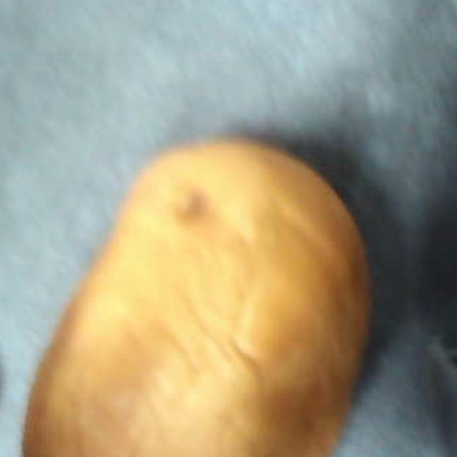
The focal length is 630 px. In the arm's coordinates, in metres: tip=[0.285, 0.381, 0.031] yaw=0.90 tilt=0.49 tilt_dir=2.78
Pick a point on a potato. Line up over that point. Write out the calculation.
Potato: pixel (201, 354)
Spot straight below the gripper: (224, 361)
Gap right in the picture ≈ 0.002 m
Gap up in the picture ≈ 0.004 m
Picture right, in the arm's axes = (cos(yaw), sin(yaw)) = (cos(0.90), sin(0.90)) = (0.622, 0.783)
Picture up, in the arm's axes = (-sin(yaw), cos(yaw)) = (-0.783, 0.622)
Move = gap right × picture right + gap up × picture up = 0.002 × (0.622, 0.783) + 0.004 × (-0.783, 0.622) = (-0.002, 0.004) m
New position = tip + move = (0.285, 0.381) + (-0.002, 0.004) = (0.283, 0.385) m
Distance to move = √((-0.002)² + 0.004²) = 0.004 m
Lined up to begin with (within 0.02 m)? 0.004 < 0.02, so yes
